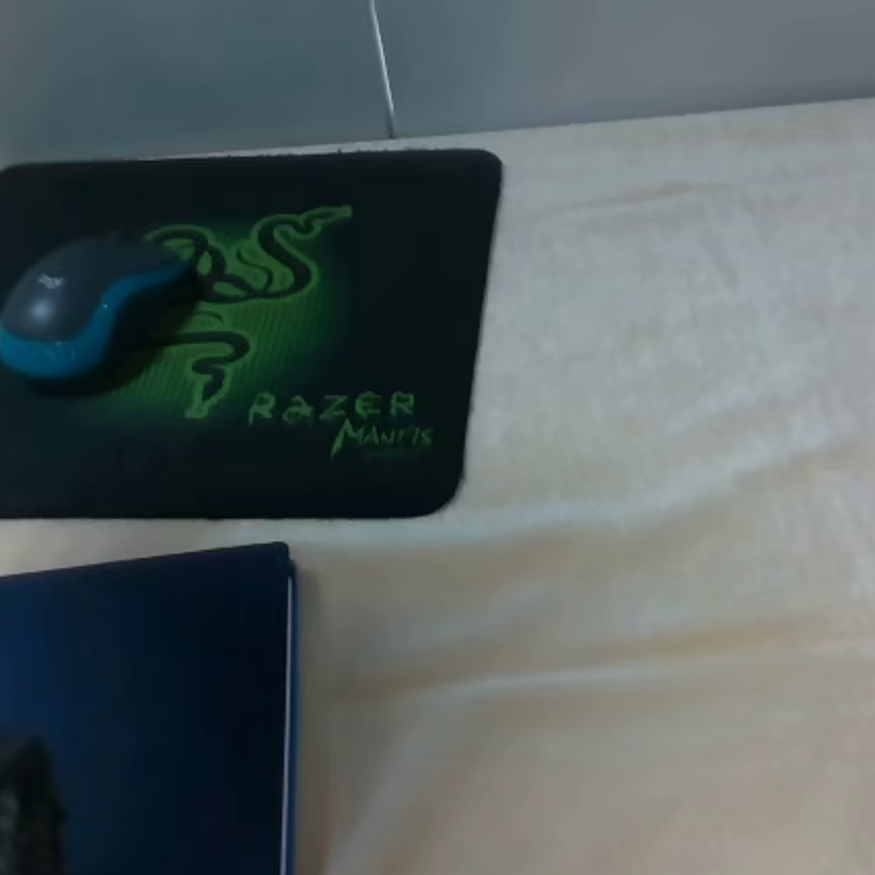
In standard image coordinates, is the x value of the mouse greater than half the image width?
[1] no [2] yes
Answer: [1]
If a printed copy of the photo were rotated by 180 degrees twice, where would the mouse be, left or right?
[1] left [2] right
Answer: [1]
